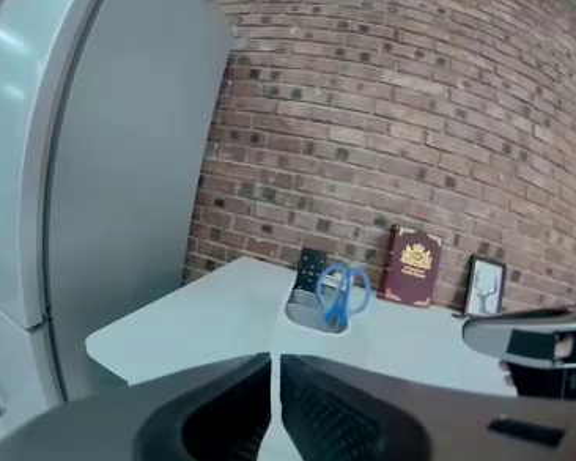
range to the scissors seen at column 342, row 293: 301 millimetres
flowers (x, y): flowers not found
